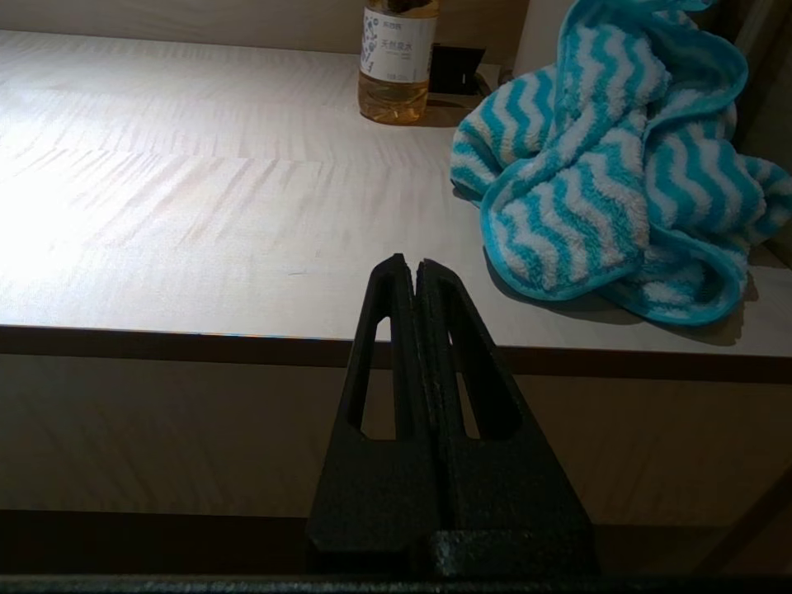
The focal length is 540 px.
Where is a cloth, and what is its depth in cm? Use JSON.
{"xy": [628, 207], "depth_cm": 27.7}
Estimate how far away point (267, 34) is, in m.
0.66
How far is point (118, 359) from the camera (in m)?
0.27
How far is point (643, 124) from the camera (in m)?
0.30
